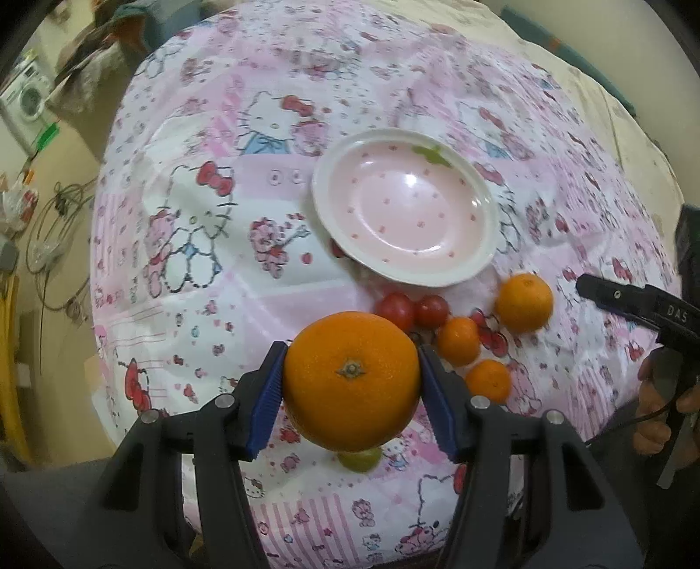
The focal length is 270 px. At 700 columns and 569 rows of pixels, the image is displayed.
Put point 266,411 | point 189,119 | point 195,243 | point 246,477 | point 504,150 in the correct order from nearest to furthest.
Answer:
point 266,411 < point 246,477 < point 195,243 < point 189,119 < point 504,150

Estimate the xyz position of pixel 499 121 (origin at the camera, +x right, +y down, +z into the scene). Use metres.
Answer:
(0.253, -0.272, 0.352)

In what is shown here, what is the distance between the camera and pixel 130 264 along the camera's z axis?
199 millimetres

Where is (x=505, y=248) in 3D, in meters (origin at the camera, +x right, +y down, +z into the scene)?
(0.172, -0.036, 0.266)

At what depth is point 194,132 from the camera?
0.772ft

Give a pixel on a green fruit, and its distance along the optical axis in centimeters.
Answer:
[360, 460], 16.1 centimeters

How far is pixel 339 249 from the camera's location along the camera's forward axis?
0.769 feet

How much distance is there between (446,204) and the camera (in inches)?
11.20

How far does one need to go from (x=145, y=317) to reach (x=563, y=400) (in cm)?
41.7

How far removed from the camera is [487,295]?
0.810 feet

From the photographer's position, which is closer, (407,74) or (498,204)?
(498,204)

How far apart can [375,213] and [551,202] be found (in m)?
0.269

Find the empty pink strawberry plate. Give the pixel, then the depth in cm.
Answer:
(405, 210), 27.4 cm

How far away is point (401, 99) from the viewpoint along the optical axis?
312 mm

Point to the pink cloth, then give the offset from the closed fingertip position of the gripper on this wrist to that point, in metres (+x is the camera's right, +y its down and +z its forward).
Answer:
[210, 228], offset (-0.124, -0.081, 0.082)

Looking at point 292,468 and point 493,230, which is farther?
point 493,230

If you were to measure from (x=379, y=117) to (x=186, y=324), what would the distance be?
318 millimetres

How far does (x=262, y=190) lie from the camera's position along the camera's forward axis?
23.6 cm

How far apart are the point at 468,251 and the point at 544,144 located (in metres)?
0.295

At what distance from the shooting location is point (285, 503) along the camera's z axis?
147mm
